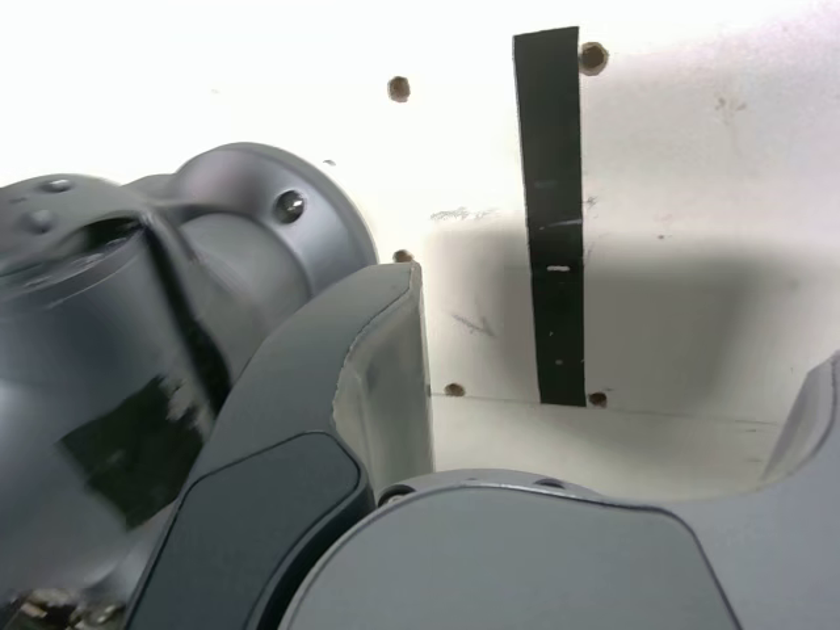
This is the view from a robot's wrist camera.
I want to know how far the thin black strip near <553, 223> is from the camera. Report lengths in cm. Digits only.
18.6
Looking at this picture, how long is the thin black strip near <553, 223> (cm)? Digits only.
14.8
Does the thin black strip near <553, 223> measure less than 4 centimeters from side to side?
yes
